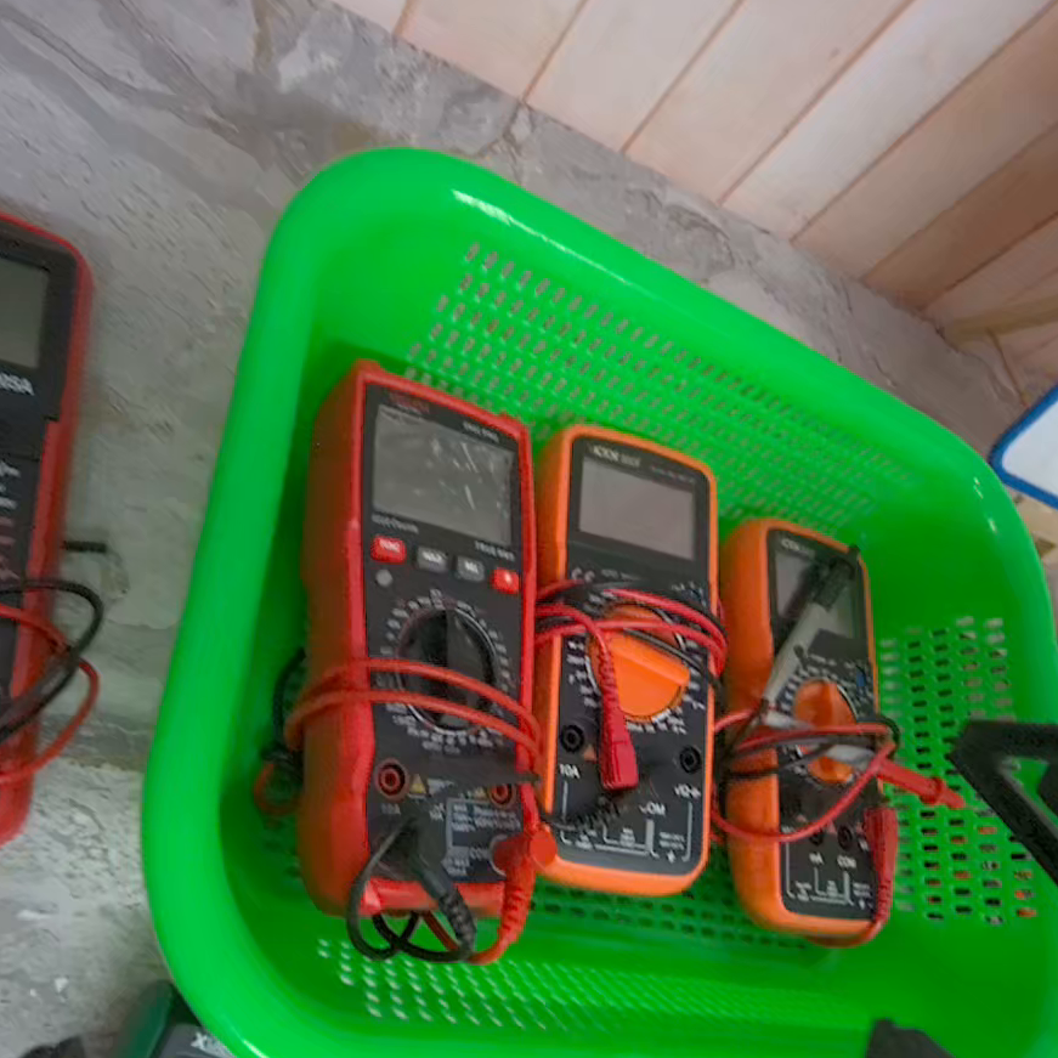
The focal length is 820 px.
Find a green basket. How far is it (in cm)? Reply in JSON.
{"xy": [646, 1011], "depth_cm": 26.1}
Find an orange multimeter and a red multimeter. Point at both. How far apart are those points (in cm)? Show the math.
Orange multimeter: at (622, 702), depth ~ 30.6 cm
Red multimeter: at (419, 566), depth ~ 26.7 cm
Offset across the image ~ 8.6 cm
Depth offset = 30.6 - 26.7 = 3.9 cm
Distance = sqrt(offset across the image**2 + depth offset**2) = sqrt(8.6**2 + 3.9**2) = 9.4 cm
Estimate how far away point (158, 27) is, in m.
0.343
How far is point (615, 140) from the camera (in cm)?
47.5
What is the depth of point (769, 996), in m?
0.318
